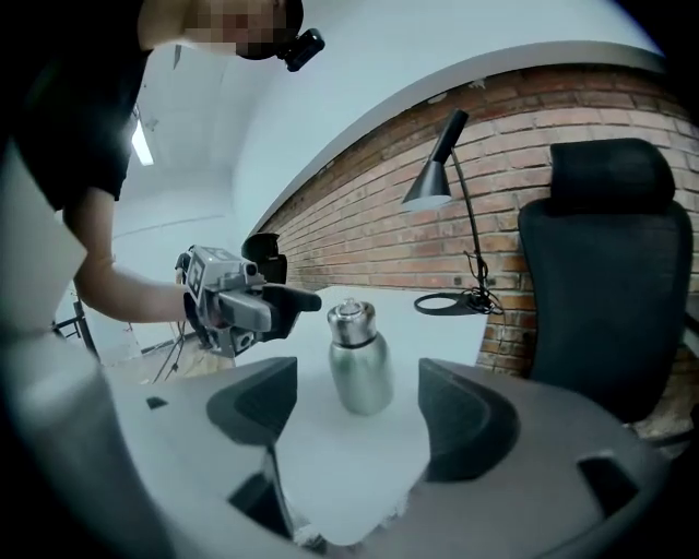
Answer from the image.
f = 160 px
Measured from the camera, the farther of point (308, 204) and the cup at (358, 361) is point (308, 204).
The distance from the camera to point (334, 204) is 88 cm.
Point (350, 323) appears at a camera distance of 15 cm.
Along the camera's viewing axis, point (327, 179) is 87 cm out.
